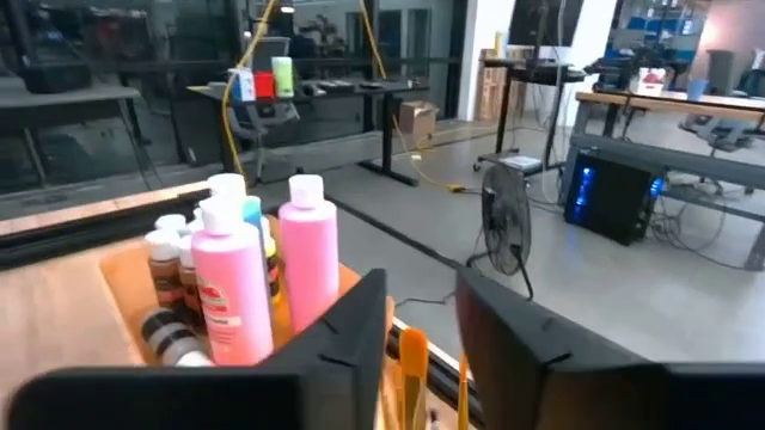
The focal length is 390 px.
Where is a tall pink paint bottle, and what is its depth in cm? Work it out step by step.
Location: (306, 213)
Opposite edges: (284, 254), (338, 251)
Size in pixels = √((338 − 284)² + (254 − 251)²) = 54 px
Physical size ≈ 4.7 cm
Depth = focal length × physical size / size in pixels = 390 × 4.7 / 54 = 33.9 cm
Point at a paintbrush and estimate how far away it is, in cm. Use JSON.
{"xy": [412, 348], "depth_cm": 15.4}
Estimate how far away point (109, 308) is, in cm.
41.9
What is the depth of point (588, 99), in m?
2.56
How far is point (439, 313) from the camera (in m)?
1.72
